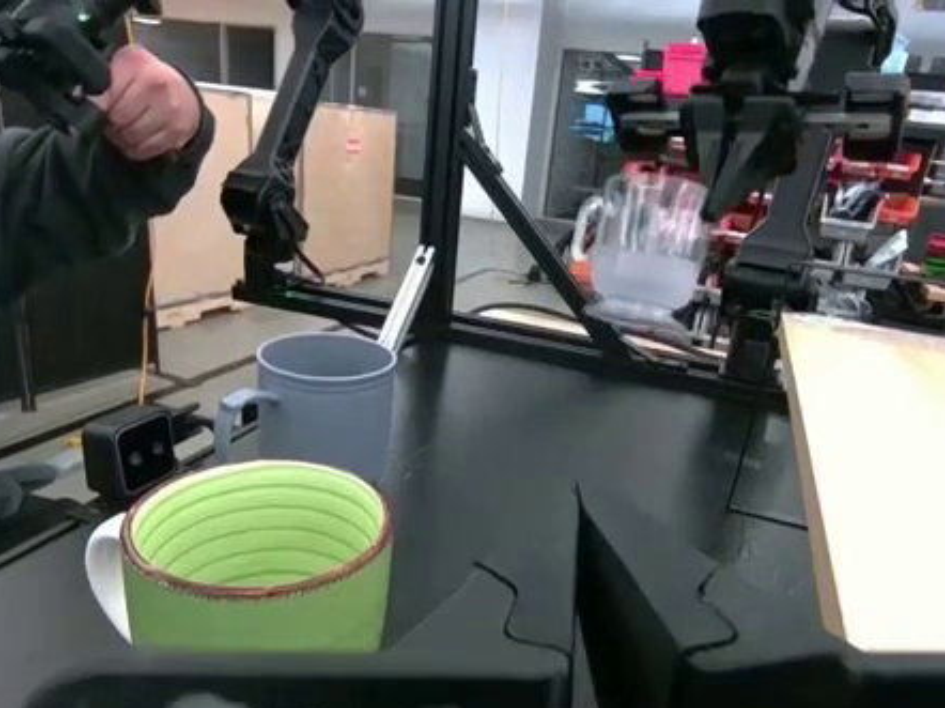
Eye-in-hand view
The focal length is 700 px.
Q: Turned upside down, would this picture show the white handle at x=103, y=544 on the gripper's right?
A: yes
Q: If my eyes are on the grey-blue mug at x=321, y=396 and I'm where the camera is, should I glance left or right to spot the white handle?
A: left
